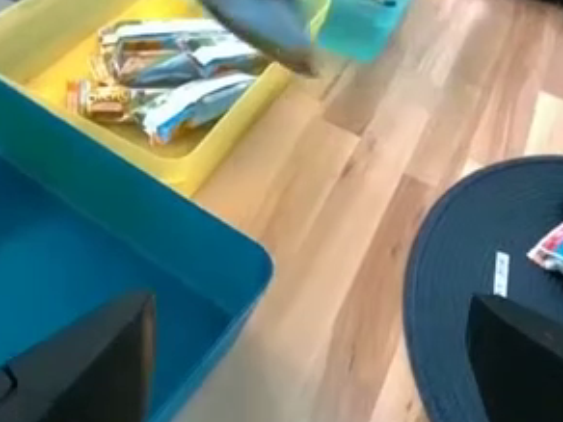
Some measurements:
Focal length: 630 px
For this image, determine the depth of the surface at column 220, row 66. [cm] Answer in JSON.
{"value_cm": 49.7}
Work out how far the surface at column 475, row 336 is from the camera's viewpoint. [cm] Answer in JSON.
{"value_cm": 10.6}
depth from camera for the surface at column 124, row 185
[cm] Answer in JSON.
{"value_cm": 38.6}
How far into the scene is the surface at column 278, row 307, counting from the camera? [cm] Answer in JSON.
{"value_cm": 40.8}
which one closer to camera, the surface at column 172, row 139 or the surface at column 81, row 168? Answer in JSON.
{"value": "surface at column 81, row 168"}
